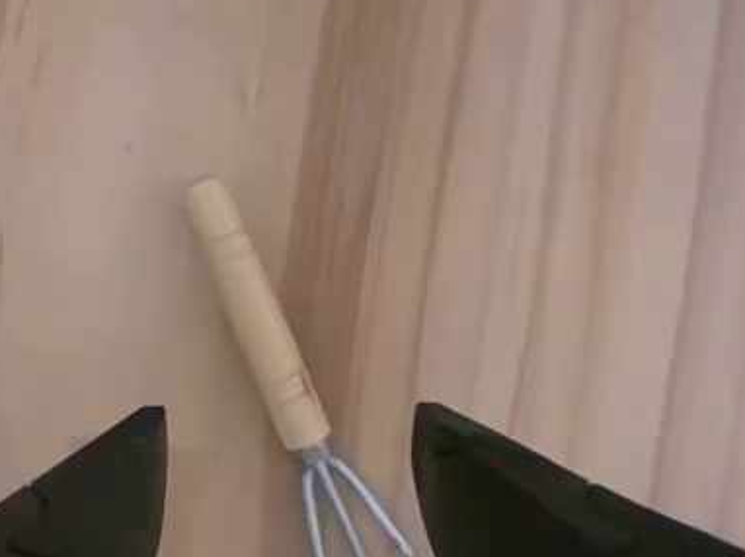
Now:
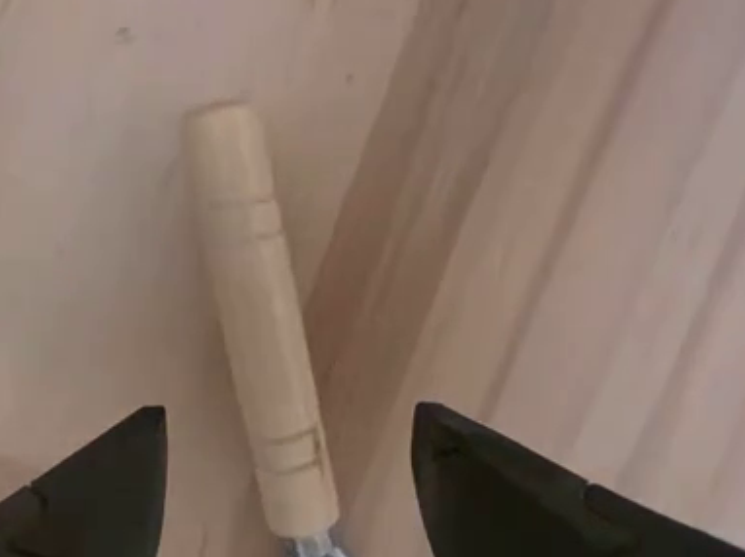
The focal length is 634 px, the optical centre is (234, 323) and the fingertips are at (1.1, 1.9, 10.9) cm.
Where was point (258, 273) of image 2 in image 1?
[244, 278]
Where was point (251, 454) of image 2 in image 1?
[263, 398]
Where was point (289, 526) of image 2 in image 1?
[297, 441]
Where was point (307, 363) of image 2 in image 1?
[287, 329]
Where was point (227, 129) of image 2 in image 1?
[206, 193]
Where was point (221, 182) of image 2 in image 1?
[209, 225]
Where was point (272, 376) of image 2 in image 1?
[265, 341]
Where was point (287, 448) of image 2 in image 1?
[284, 386]
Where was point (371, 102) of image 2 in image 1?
[293, 161]
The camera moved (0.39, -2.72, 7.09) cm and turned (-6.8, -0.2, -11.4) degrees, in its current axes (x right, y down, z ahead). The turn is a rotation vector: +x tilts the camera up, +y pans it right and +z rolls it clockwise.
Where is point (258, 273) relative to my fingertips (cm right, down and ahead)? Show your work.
Match in image 1: (244, 278)
Lens distortion: small
Corrected for the turn = (244, 278) rotated by (6.8, 0.2, 11.4) degrees = (263, 205)
Parallax in y = 205 - 273 = -68 px
Pixels from centre = 205 - 323 = -118 px
Depth = (focal length * move down - pixels from centre * move ahead) / parallax = (634 * (-2.72) - (-118) * 7.09) / (-68) = (-1724.48 - (-836.62)) / (-68) = -887.86 / (-68) = 13.1 cm
Right of the camera = (x - centre x) * depth / focal length = (258 - 234) * 13.1 / 634 = 0.5 cm
Down from the camera = (y - centre y) * depth / focal length = (273 - 323) * 13.1 / 634 = -1.0 cm
From the fingertips = (right, down, depth) - fingertips = (0.5, -1.0, 13.1) - (1.1, 1.9, 10.9) = (-0.6, -2.9, 2.2) cm
Between the fingers? no
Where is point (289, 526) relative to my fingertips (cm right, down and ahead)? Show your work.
Match in image 1: (297, 441)
Lens distortion: small
Corrected for the turn = (297, 441) rotated by (6.8, 0.2, 11.4) degrees = (281, 375)
Parallax in y = 375 - 526 = -151 px
Pixels from centre = 375 - 323 = 52 px
Depth = (focal length * move down - pixels from centre * move ahead) / parallax = (634 * (-2.72) - 52 * 7.09) / (-151) = (-1724.48 - 368.68) / (-151) = -2093.16 / (-151) = 13.9 cm
Right of the camera = (x - centre x) * depth / focal length = (289 - 234) * 13.9 / 634 = 1.2 cm
Down from the camera = (y - centre y) * depth / focal length = (526 - 323) * 13.9 / 634 = 4.5 cm
From the fingertips = (right, down, depth) - fingertips = (1.2, 4.5, 13.9) - (1.1, 1.9, 10.9) = (0.1, 2.6, 3.0) cm
Between the fingers? no
